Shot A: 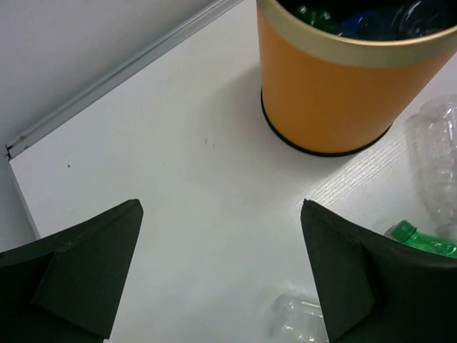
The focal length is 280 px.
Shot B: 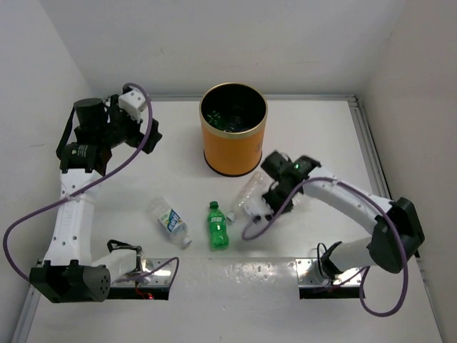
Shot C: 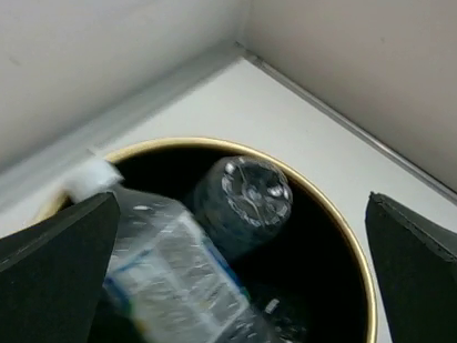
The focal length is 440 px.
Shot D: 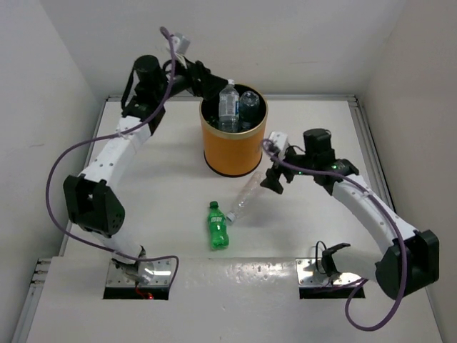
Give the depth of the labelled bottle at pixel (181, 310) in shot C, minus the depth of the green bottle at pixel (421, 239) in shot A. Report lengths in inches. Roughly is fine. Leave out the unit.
-5
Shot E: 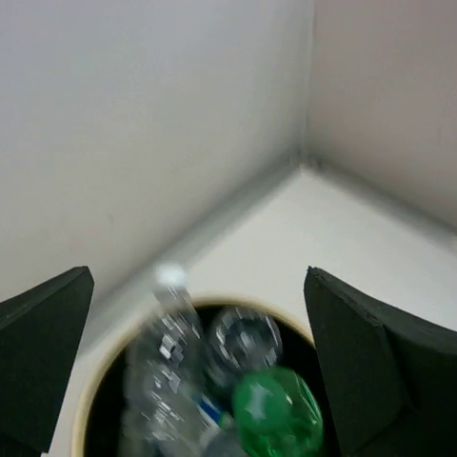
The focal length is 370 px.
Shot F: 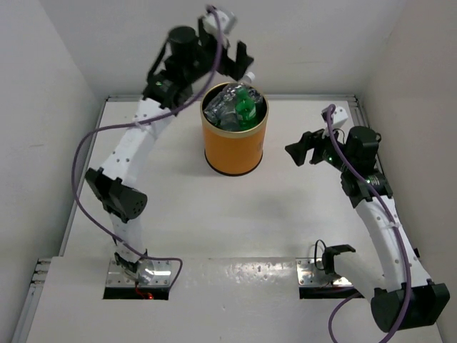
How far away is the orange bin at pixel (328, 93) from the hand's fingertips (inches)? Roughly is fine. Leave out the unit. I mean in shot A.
8
